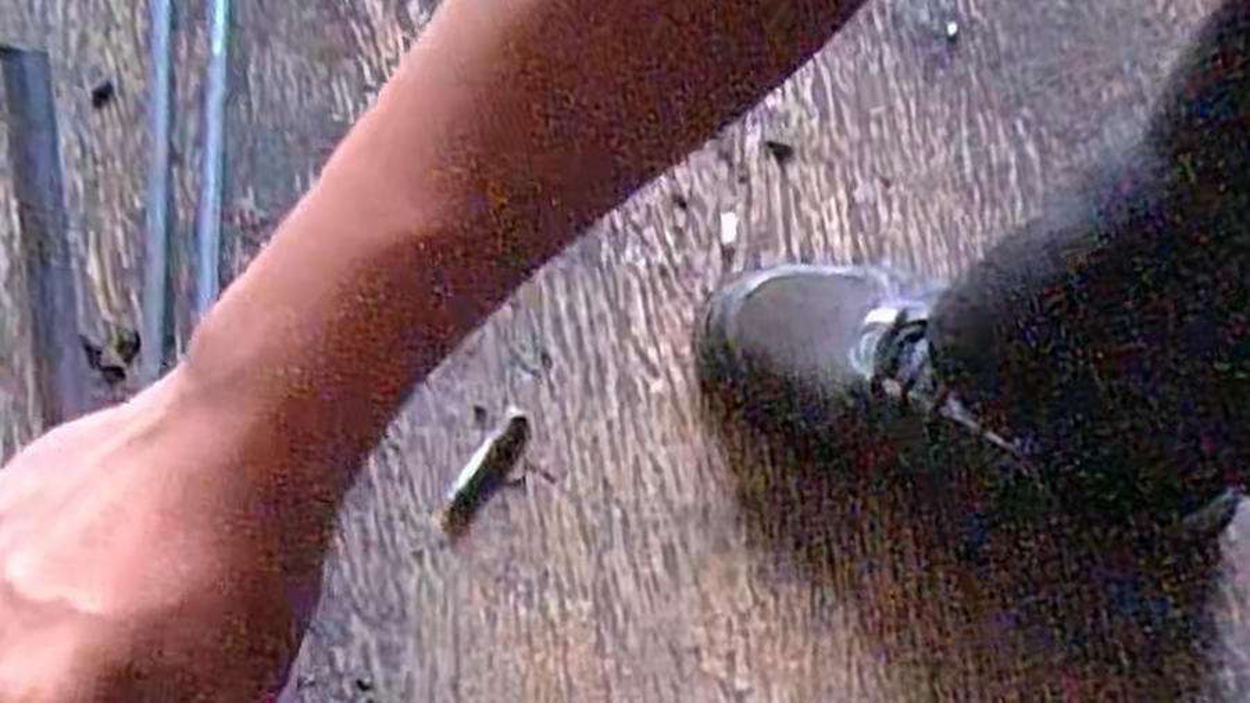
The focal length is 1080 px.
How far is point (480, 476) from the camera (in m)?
0.579
